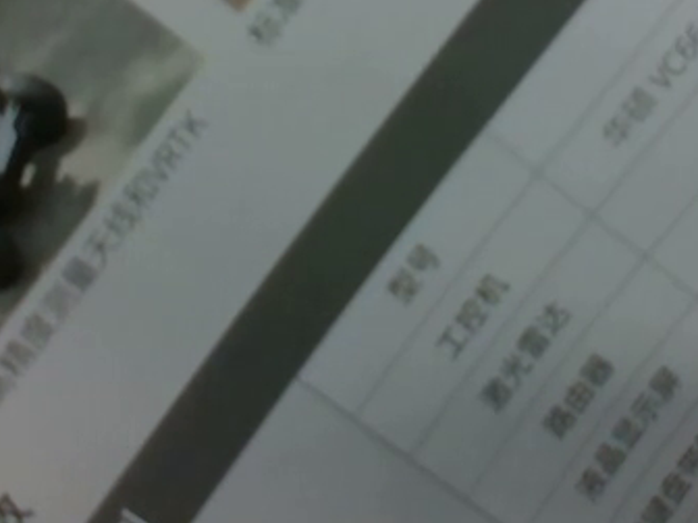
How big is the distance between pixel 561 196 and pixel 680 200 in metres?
0.010

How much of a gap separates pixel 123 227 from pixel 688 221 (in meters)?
0.048

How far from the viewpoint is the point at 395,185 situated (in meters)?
0.104

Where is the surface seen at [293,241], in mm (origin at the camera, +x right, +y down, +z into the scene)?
(-5, -2, 103)

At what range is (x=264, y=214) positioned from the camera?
0.102m

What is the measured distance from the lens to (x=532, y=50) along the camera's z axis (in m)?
0.105

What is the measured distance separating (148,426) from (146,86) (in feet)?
0.090

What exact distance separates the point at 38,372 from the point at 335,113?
0.032 m

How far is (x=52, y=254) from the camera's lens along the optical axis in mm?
100

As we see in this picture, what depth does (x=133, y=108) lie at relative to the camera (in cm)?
10.0

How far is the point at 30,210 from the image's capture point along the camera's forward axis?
0.100m

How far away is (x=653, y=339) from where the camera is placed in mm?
108

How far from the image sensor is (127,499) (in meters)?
0.102

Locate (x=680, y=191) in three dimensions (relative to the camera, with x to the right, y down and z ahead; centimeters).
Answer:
(2.8, -0.6, 10.7)

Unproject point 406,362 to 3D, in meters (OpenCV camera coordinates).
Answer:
(0.005, 0.008, 0.105)

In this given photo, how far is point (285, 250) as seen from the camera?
10.3 cm
